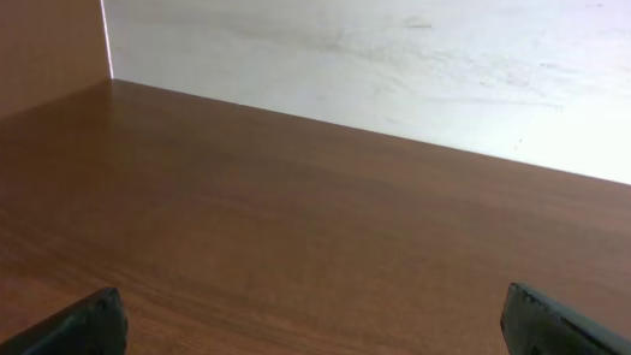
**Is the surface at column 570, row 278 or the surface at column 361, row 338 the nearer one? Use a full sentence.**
Between the surface at column 570, row 278 and the surface at column 361, row 338, the one that comes first in depth is the surface at column 361, row 338.

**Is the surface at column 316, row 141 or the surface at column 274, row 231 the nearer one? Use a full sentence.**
Between the surface at column 316, row 141 and the surface at column 274, row 231, the one that comes first in depth is the surface at column 274, row 231.

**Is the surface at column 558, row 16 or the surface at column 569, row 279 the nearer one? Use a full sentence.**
Between the surface at column 558, row 16 and the surface at column 569, row 279, the one that comes first in depth is the surface at column 569, row 279.

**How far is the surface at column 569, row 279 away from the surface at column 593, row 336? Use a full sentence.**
The segment joining the surface at column 569, row 279 and the surface at column 593, row 336 has a length of 375 mm.

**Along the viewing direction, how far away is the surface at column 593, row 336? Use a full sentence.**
The surface at column 593, row 336 sits 67 mm from the camera.

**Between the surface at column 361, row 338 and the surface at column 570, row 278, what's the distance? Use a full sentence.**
The surface at column 361, row 338 and the surface at column 570, row 278 sit about 231 mm from each other.

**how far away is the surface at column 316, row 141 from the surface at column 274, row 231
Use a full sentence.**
The segment joining the surface at column 274, row 231 and the surface at column 316, row 141 has a length of 221 mm.

